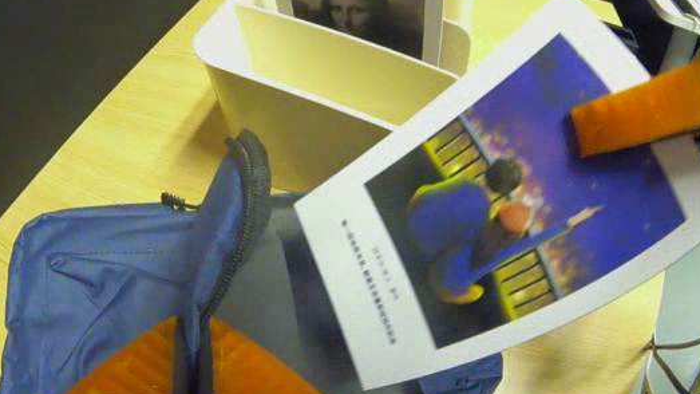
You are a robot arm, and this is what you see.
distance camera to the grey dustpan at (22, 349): not in frame
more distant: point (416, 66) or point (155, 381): point (416, 66)
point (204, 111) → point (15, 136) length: 25.1 cm
